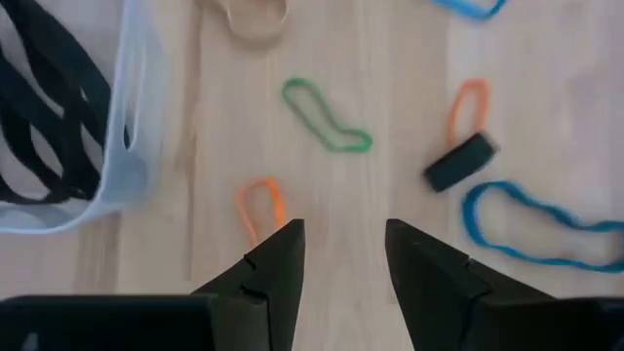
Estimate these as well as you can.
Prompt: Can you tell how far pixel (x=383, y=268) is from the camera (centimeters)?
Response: Approx. 22.6 cm.

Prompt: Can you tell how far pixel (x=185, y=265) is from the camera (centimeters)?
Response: Approx. 20.9 cm.

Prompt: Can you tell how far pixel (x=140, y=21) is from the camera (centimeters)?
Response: Approx. 21.5 cm.

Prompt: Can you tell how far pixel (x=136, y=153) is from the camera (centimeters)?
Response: Approx. 20.7 cm.

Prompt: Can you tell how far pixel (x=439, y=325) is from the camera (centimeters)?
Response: Approx. 7.0 cm.

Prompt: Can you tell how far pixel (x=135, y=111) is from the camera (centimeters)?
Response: Approx. 21.1 cm.

